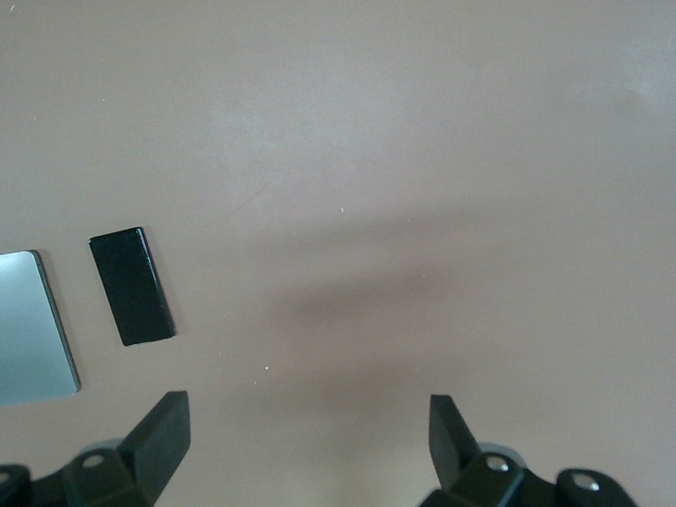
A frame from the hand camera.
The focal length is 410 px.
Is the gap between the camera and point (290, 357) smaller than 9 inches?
no
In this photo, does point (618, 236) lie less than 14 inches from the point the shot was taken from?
no
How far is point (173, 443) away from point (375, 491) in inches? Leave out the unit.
23
